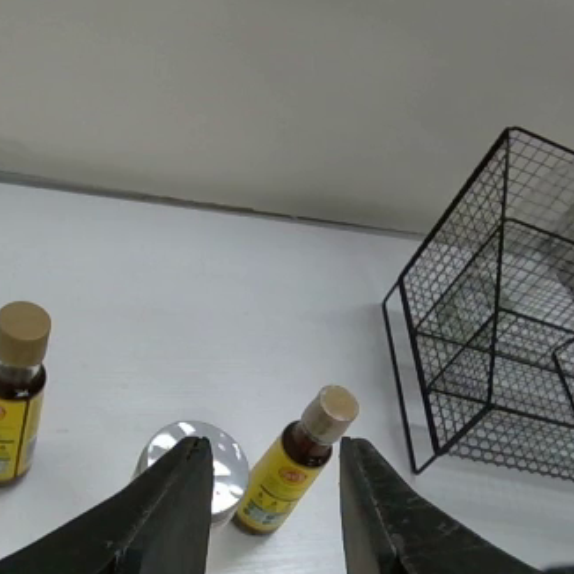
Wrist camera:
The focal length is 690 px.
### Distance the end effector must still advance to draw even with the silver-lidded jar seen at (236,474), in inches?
7.0 inches

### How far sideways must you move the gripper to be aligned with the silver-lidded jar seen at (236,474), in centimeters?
left 4.1 centimeters

